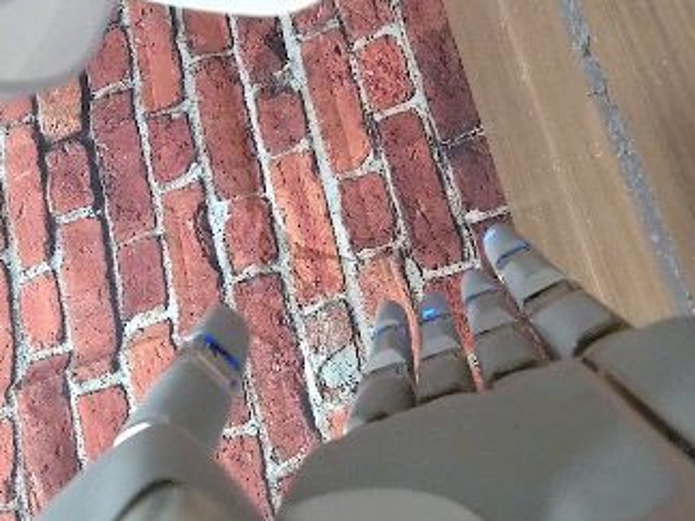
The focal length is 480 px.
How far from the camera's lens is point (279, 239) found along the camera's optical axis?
570 millimetres

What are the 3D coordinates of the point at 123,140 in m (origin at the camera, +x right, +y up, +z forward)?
(-0.285, 0.140, 0.629)

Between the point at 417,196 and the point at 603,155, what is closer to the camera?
the point at 603,155

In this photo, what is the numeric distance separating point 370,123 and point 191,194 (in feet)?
0.76

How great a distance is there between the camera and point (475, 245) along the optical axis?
0.53 metres

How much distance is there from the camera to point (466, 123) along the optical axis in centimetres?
56.3

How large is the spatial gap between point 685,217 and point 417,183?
0.35 meters

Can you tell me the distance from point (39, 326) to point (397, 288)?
1.433 ft

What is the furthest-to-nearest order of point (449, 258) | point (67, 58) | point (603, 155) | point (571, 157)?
point (449, 258), point (571, 157), point (603, 155), point (67, 58)

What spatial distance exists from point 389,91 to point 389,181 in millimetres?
108

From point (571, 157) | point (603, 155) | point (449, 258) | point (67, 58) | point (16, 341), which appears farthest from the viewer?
point (16, 341)

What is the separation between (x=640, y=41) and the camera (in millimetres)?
220

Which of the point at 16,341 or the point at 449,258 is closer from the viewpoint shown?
the point at 449,258

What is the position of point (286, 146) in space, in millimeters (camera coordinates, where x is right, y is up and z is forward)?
(-74, 128, 598)

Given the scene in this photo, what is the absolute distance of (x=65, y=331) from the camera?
585mm

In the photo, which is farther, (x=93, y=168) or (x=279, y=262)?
(x=93, y=168)

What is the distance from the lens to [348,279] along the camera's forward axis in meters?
0.54

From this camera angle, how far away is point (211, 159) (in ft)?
1.99

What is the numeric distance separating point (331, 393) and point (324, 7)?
0.45m

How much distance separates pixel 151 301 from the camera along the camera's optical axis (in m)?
0.57

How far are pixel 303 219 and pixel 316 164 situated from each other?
66 mm

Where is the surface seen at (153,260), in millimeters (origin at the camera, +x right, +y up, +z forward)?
(-233, -1, 586)

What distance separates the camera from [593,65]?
26.7 cm
